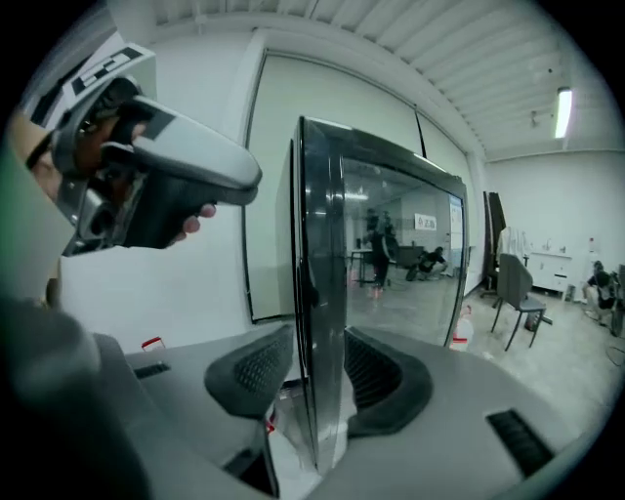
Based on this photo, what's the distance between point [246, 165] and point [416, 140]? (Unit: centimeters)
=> approximately 203.2 cm
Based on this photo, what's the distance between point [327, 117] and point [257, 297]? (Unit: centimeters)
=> approximately 130.7 cm
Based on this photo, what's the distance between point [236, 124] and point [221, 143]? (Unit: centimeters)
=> approximately 76.9 cm
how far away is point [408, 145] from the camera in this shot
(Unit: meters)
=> approximately 1.178 m
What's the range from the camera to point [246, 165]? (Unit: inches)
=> approximately 3.2 in
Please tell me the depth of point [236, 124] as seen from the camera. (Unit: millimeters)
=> approximately 519 mm
